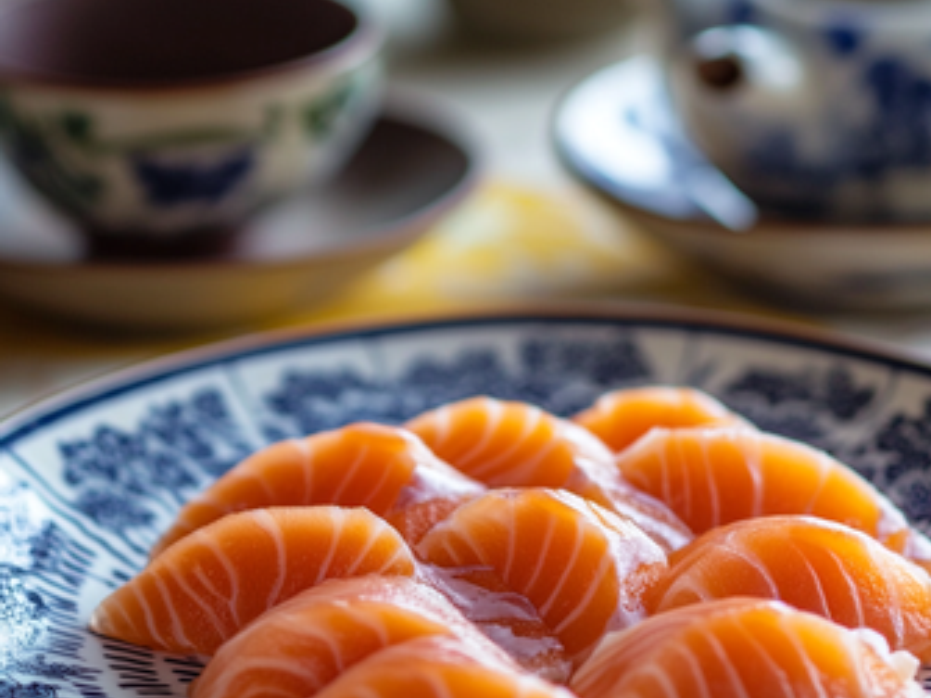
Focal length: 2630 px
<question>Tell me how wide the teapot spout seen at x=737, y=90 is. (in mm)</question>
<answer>32</answer>
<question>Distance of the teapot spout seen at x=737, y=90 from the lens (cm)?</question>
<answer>69.7</answer>
